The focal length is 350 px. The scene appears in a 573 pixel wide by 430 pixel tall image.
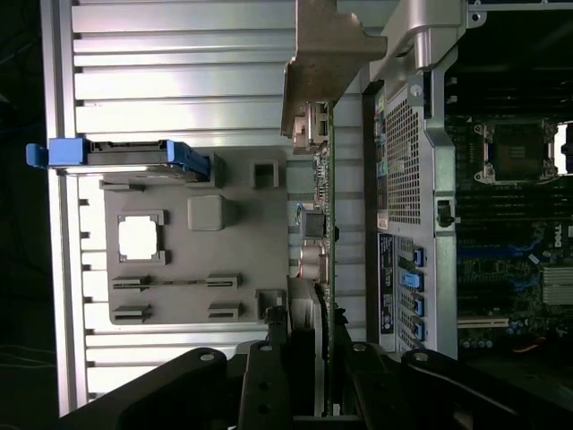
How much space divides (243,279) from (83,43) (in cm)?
34.6

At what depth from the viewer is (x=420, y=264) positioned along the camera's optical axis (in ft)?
0.930

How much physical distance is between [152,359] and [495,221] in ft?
1.468

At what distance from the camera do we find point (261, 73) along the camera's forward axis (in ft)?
1.390

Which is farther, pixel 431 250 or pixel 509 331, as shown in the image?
pixel 509 331

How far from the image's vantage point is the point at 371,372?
0.306 feet

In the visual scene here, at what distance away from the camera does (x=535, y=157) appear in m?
0.408

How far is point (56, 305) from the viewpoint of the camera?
0.432 m

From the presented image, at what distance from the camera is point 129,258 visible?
40.9cm

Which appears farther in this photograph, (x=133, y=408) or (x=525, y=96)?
(x=525, y=96)

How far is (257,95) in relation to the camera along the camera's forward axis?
1.393 ft

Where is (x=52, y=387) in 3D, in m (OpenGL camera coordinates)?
(-0.889, -0.640, -1.327)

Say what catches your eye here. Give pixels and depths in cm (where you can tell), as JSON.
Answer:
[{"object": "drive", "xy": [126, 154], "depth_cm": 27.2}, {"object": "chip", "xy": [141, 237], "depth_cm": 40.7}, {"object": "long silver metal end bracket", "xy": [327, 45], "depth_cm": 9.7}, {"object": "card", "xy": [315, 224]}, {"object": "tray", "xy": [260, 233], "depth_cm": 42.5}]

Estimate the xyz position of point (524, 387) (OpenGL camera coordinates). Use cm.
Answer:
(23.7, -16.7, -34.6)

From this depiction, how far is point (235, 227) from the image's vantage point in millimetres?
424

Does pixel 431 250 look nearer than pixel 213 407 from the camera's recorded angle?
No

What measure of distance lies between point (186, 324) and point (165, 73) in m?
0.308

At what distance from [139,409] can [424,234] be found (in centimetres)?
24.9
